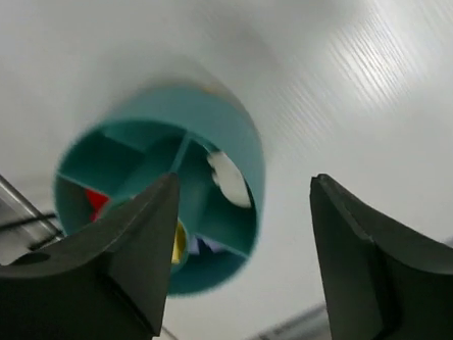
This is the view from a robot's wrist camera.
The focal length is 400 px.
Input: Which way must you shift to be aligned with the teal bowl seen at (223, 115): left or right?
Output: Left.
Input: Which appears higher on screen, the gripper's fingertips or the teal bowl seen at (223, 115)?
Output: The teal bowl seen at (223, 115).
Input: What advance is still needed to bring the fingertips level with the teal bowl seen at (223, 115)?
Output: 12.2 centimeters.
